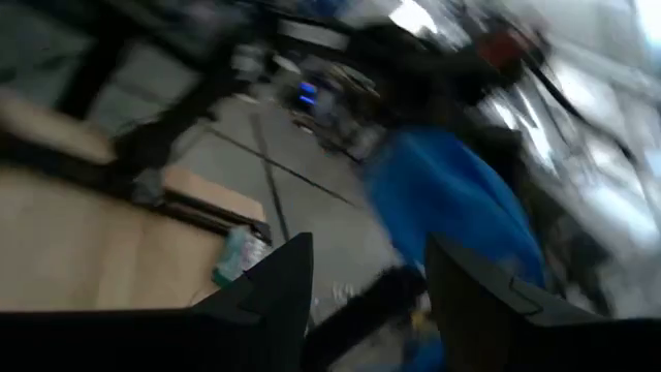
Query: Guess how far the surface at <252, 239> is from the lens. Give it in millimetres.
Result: Around 788 mm.
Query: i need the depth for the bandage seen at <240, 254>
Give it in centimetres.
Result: Close to 72.2 cm.
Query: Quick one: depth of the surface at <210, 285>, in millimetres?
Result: Looks like 670 mm.
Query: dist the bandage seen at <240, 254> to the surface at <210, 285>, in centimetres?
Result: 8.7 cm or so.
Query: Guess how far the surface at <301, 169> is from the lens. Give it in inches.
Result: Looks like 142.6 in.
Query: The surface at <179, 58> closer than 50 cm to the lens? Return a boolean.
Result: False
